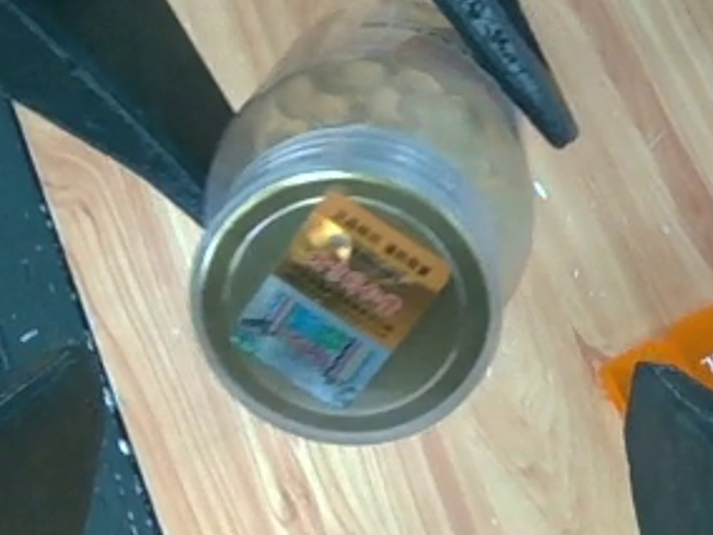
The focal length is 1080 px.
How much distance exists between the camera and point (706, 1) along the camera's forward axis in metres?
0.45

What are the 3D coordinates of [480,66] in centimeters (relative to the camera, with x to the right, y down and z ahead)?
(2.1, -3.3, 17.6)

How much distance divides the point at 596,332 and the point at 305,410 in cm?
31.6

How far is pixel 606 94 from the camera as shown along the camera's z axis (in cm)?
45.1

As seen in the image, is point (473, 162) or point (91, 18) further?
point (91, 18)

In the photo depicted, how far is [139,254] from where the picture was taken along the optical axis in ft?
1.64

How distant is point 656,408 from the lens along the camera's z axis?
130 millimetres

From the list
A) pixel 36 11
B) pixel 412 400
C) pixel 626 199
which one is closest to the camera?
pixel 412 400

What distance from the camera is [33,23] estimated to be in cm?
16.5

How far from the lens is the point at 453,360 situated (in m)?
0.14

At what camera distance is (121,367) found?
49.5cm

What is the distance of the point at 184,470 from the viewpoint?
0.48m

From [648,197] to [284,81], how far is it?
0.31 meters

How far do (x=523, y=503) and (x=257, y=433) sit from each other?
0.12 meters

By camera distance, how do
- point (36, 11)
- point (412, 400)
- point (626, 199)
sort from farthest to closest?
point (626, 199)
point (36, 11)
point (412, 400)

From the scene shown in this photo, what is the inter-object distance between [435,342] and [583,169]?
1.079ft

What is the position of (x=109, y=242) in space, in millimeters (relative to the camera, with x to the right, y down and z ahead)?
(-114, -12, 505)

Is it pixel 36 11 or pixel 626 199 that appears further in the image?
pixel 626 199

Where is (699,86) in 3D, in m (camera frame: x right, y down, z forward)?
(0.143, -0.075, 0.441)

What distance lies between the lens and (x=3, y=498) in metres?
0.12

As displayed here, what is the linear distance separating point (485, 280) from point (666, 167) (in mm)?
331

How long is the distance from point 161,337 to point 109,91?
12.84 inches
